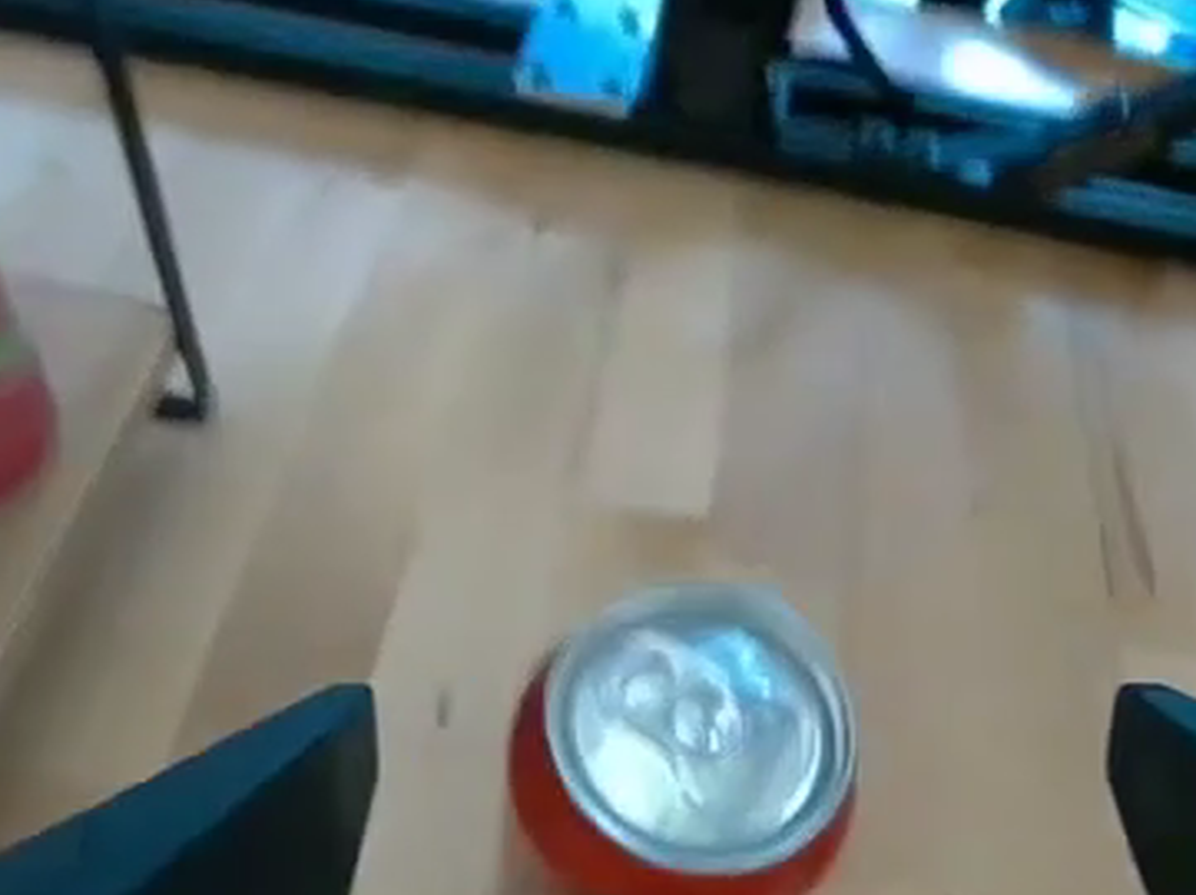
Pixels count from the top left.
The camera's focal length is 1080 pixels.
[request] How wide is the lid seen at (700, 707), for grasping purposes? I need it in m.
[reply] Looks like 0.054 m.
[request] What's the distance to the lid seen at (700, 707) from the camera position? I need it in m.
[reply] Maybe 0.189 m.
